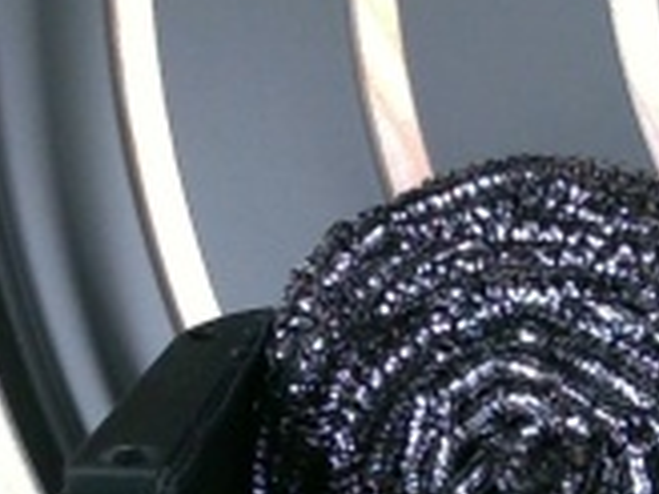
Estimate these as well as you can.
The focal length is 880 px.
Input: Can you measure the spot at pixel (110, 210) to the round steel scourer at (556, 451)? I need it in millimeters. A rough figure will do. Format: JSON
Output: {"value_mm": 103}
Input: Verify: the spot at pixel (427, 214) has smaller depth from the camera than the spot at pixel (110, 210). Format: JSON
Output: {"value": true}
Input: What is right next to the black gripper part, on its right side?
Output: A round metal scourer is right next to it.
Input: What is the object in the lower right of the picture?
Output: It is a round, shiny metal scourer.
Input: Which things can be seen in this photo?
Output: The photo shows a metal scourer, a black gripper part, and a grey surface with pale curved strips.
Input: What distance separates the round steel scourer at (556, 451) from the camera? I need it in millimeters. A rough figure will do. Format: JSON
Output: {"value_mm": 67}
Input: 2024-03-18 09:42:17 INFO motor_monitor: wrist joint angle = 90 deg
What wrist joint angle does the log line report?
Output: The log line reports a wrist joint angle of 90 degrees.
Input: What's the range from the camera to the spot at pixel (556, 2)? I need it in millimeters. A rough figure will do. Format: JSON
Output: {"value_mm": 135}
